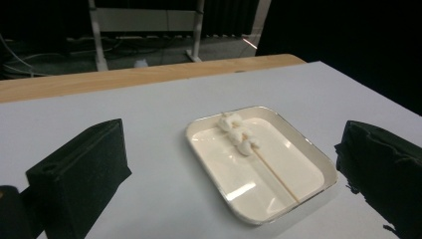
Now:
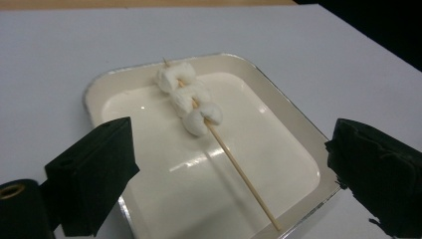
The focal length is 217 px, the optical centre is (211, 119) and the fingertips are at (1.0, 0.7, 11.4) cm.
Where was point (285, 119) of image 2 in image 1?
[298, 145]
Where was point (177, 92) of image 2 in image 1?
[233, 130]
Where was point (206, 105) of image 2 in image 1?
[251, 137]
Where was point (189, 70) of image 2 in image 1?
[238, 117]
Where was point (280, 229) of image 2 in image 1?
[300, 203]
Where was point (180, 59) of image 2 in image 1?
[231, 111]
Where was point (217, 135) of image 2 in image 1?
[259, 154]
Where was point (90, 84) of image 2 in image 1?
[186, 127]
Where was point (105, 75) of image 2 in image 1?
[193, 121]
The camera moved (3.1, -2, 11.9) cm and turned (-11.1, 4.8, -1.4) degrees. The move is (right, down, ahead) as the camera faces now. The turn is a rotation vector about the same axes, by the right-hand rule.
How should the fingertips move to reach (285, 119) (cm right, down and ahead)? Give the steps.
Match in image 1: (298, 145)
Lens distortion: small, but the shift is too small to rely on once the turn is undone
Depth by eye ≈ 19.0 cm
Right of the camera = (x - centre x) × depth / focal length = (285 - 211) × 19.0 / 217 = 6.5 cm
Down from the camera = (y - centre y) × depth / focal length = (119 - 119) × 19.0 / 217 = 0.0 cm
Offset = (right, down, depth) - fingertips = (6.5, 0.0, 19.0) - (1.0, 0.7, 11.4) = (5.5, -0.7, 7.6) cm
Is that point where the fingertips would close? no
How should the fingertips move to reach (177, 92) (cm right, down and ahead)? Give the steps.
Match in image 1: (233, 130)
Lens distortion: small
Corrected for the turn = (233, 130) rotated by (11.1, -4.8, 1.4) degrees = (215, 88)
Disparity in x = 215 - 177 = 38 px
Pixels from centre = 215 - 211 = 4 px
Depth = (focal length × move right - pixels from centre × move ahead) / disparity = (217 × 3.1 - 4 × 11.9) / 38 = (672.7 - 47.6) / 38 = 625.1 / 38 = 16.4 cm
Right of the camera = (x - centre x) × depth / focal length = (177 - 211) × 16.4 / 217 = -2.6 cm
Down from the camera = (y - centre y) × depth / focal length = (92 - 119) × 16.4 / 217 = -2.0 cm
Offset = (right, down, depth) - fingertips = (-2.6, -2.0, 16.4) - (1.0, 0.7, 11.4) = (-3.6, -2.7, 5.0) cm
Is that point where the fingertips would close? no
